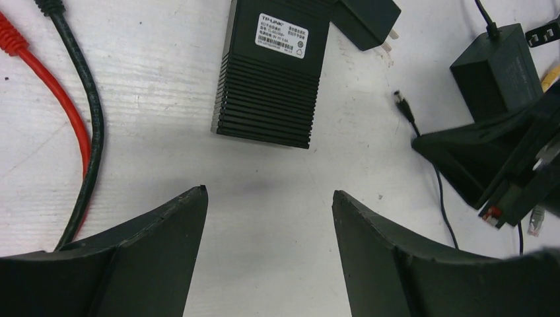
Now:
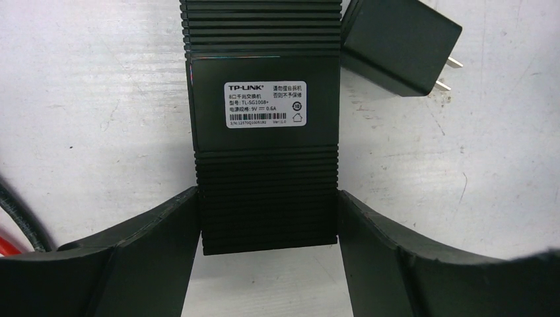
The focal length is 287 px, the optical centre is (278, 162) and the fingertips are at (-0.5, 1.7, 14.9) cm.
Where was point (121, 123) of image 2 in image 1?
[184, 16]
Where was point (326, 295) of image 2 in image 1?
[306, 192]
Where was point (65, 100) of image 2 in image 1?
out of view
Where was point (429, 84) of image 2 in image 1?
[382, 38]
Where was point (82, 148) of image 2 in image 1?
[149, 26]
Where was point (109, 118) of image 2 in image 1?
[176, 9]
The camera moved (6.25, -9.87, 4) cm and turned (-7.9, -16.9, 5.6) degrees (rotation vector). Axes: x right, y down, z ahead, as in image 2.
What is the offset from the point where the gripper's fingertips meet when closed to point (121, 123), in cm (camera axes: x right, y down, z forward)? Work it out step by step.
In image 1: (184, 16)
Lens distortion: small
Corrected for the turn = (184, 16) rotated by (7.9, 16.9, -5.6) degrees = (252, -21)
Disparity in y = -21 − 123 = -144 px
Pixels from centre = -21 − 162 = -183 px
Depth = (focal length × move down − pixels from centre × move ahead) ÷ disparity = (287 × (-9.87) − (-183) × 4) ÷ (-144) = (-2832.69 − (-732)) ÷ (-144) = -2100.69 ÷ (-144) = 14.6 cm
Right of the camera = (x − centre x) × depth ÷ focal length = (121 − 278) × 14.6 ÷ 287 = -8.0 cm
Down from the camera = (y − centre y) × depth ÷ focal length = (123 − 162) × 14.6 ÷ 287 = -2.0 cm
Offset = (right, down, depth) − fingertips = (-8.0, -2.0, 14.6) − (-0.5, 1.7, 14.9) = (-7.5, -3.7, -0.3) cm
Would the fingertips close on that exact spot? no
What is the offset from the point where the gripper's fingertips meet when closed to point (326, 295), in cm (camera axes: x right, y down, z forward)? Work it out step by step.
In image 1: (306, 192)
Lens distortion: small
Corrected for the turn = (306, 192) rotated by (7.9, 16.9, -5.6) degrees = (397, 145)
Disparity in y = 145 − 295 = -150 px
Pixels from centre = 145 − 162 = -17 px
Depth = (focal length × move down − pixels from centre × move ahead) ÷ disparity = (287 × (-9.87) − (-17) × 4) ÷ (-150) = (-2832.69 − (-68)) ÷ (-150) = -2764.69 ÷ (-150) = 18.4 cm
Right of the camera = (x − centre x) × depth ÷ focal length = (326 − 278) × 18.4 ÷ 287 = 3.1 cm
Down from the camera = (y − centre y) × depth ÷ focal length = (295 − 162) × 18.4 ÷ 287 = 8.5 cm
Offset = (right, down, depth) − fingertips = (3.1, 8.5, 18.4) − (-0.5, 1.7, 14.9) = (3.6, 6.8, 3.5) cm
Would the fingertips close on that exact spot? no
